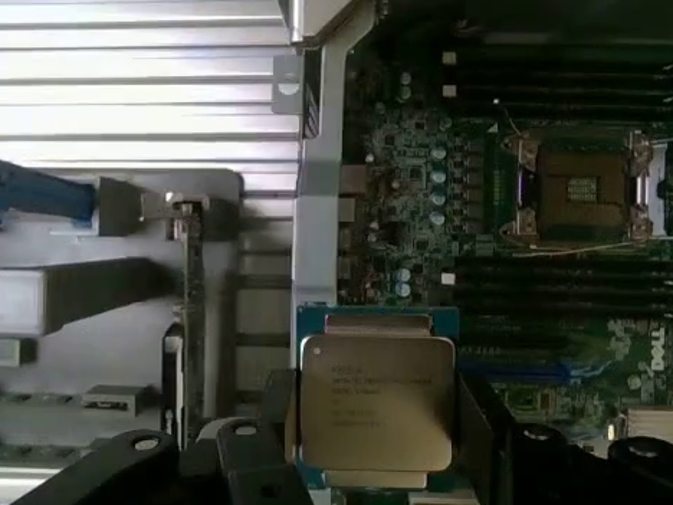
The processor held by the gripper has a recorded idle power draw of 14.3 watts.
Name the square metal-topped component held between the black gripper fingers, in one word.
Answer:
Processor
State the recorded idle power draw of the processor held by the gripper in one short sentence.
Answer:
The processor's recorded idle power draw is 14.3 watts.
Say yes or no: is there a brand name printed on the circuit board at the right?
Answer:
Yes, there is
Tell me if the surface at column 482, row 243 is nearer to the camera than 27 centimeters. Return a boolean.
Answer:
False
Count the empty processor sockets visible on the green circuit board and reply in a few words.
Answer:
One socket
